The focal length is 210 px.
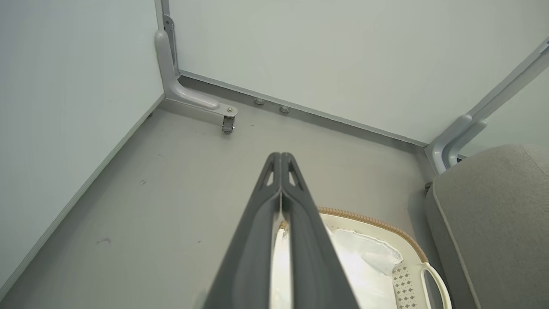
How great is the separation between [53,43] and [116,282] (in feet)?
1.306

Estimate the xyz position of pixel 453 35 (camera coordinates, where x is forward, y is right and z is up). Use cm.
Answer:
(50.5, 44.4, 27.6)

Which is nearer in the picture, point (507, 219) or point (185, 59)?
point (507, 219)

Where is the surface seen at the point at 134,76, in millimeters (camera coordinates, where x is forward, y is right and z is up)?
(434, -299, 149)

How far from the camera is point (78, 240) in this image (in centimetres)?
38.7

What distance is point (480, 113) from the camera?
650 mm

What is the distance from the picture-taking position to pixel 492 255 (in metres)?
0.383

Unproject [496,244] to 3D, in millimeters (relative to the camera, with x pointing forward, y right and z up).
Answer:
(381, 427, -191)

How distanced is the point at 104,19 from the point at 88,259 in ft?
1.396

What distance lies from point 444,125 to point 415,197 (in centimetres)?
26.5

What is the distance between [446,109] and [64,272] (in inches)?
40.77

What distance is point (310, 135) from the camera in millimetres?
747

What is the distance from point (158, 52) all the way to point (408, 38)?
0.615m

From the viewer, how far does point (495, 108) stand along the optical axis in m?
0.632

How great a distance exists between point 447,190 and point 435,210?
0.209ft

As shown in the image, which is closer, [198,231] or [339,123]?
[198,231]

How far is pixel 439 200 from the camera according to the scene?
532 millimetres

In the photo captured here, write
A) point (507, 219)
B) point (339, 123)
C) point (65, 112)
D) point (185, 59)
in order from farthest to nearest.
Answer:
point (339, 123) > point (185, 59) > point (507, 219) > point (65, 112)

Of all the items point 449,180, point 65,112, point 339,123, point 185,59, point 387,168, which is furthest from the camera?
point 339,123

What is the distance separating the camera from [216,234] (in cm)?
46.3

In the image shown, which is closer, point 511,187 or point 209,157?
point 511,187

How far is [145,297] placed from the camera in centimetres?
36.3

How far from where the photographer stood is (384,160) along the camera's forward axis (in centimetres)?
75.8
